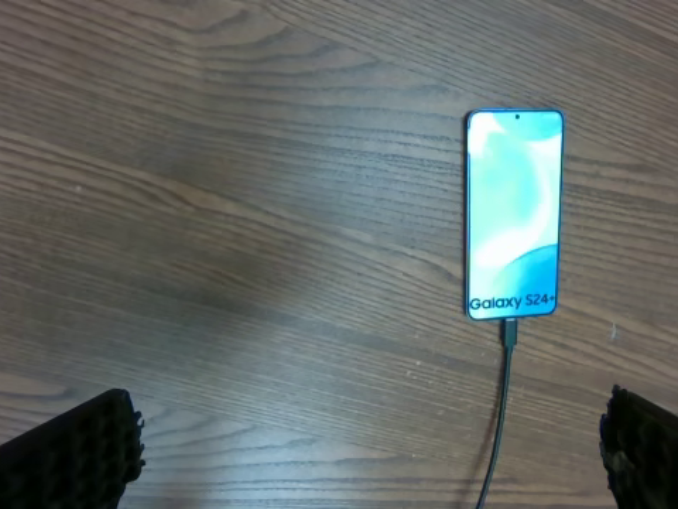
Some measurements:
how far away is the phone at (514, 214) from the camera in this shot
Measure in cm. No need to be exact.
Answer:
About 34 centimeters
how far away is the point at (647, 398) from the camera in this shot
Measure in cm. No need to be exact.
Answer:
About 39 centimeters
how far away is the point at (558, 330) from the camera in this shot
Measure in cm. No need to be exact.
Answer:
About 37 centimeters
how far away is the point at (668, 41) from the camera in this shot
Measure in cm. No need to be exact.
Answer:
About 34 centimeters
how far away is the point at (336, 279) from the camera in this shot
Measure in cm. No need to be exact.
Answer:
About 34 centimeters
